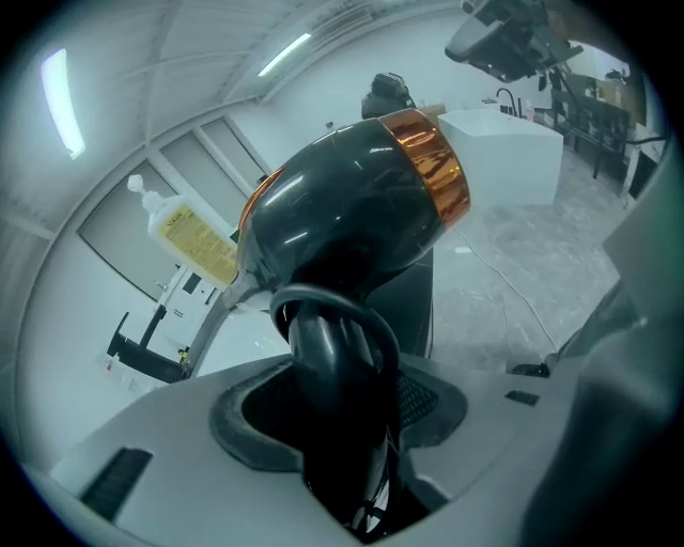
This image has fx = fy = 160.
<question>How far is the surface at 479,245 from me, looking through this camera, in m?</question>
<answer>0.86m.</answer>
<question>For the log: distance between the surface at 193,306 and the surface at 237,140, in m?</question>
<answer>3.60m.</answer>
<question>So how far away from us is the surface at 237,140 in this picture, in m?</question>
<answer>2.69m.</answer>
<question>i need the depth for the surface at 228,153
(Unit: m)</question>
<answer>2.56m.</answer>
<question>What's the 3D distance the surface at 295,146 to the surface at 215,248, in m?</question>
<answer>5.11m.</answer>
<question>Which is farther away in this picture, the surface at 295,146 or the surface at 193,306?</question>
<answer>The surface at 295,146.</answer>
